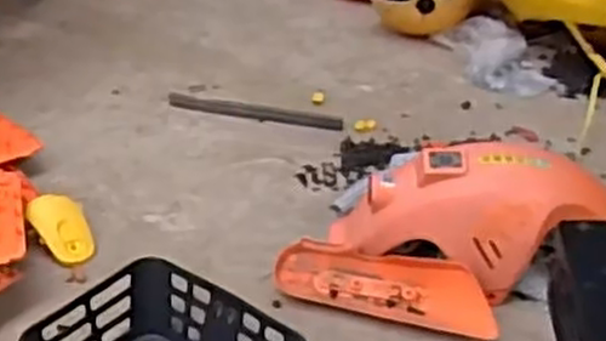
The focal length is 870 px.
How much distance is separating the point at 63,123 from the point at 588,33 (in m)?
1.244

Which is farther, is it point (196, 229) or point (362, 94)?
point (362, 94)

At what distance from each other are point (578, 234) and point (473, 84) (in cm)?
166.4

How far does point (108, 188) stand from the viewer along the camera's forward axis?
65.46 inches

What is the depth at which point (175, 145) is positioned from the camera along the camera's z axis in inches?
70.95

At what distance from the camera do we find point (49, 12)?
241.8 centimetres

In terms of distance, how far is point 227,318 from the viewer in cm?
122.2

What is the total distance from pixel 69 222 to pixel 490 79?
3.494 feet

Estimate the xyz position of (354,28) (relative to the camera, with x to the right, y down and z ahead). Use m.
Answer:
(0.130, -0.376, 2.352)

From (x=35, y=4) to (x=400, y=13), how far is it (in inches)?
42.05

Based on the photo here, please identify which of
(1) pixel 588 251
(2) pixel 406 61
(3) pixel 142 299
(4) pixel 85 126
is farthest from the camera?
(2) pixel 406 61

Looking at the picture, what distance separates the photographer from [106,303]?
1245 millimetres

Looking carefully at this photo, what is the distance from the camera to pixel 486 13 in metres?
2.348

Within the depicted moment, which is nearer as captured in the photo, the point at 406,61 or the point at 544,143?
the point at 544,143

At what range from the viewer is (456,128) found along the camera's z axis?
191.9 cm

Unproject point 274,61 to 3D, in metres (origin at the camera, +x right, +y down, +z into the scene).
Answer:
(-0.074, -0.269, 2.160)

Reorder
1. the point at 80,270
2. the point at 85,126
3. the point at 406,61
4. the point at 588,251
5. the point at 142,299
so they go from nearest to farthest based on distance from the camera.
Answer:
1. the point at 588,251
2. the point at 142,299
3. the point at 80,270
4. the point at 85,126
5. the point at 406,61

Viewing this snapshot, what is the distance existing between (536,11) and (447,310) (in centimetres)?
103.8

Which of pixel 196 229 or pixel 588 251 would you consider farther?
pixel 196 229

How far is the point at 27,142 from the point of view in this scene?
1.749 m

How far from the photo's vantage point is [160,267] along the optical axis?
1.275 meters

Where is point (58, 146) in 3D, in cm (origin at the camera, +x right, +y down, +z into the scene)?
(-50.7, -5.1, 175.4)

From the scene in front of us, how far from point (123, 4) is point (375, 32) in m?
0.732
